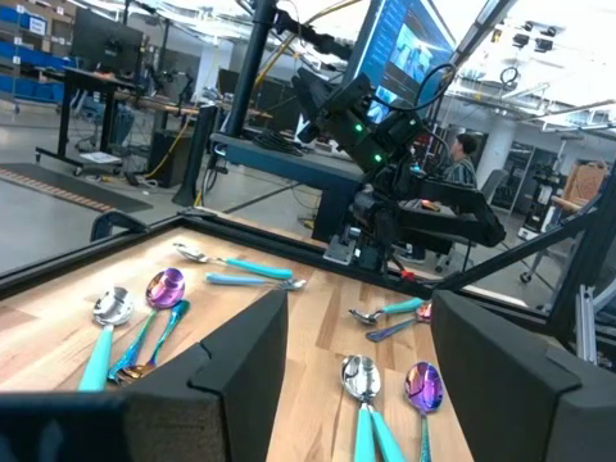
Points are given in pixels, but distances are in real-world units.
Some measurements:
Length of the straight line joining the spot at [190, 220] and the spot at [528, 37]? 503.5 centimetres
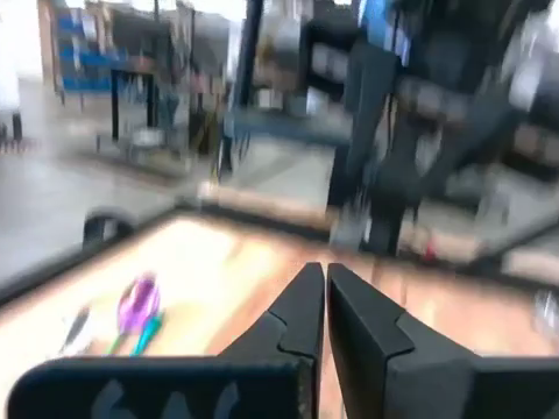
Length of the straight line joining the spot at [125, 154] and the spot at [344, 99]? 446.4 centimetres
